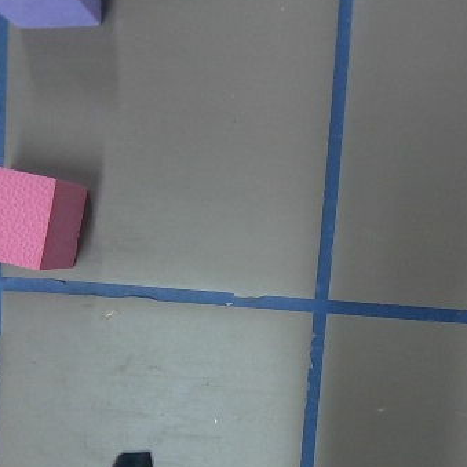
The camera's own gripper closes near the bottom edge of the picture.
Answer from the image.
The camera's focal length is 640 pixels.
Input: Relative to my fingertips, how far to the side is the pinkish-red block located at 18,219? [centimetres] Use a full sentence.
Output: Seen from the wrist camera, the pinkish-red block located at 18,219 is offset from the fingertips by 19.5cm left.
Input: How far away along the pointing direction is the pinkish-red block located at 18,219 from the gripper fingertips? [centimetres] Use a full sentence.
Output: In the pointing direction, the distance still to close between the jaws and the pinkish-red block located at 18,219 is 25.6cm.
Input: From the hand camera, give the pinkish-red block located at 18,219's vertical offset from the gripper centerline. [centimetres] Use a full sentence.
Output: The gripper's vertical error to the pinkish-red block located at 18,219, expressed in its own frame, is 4.2cm up.
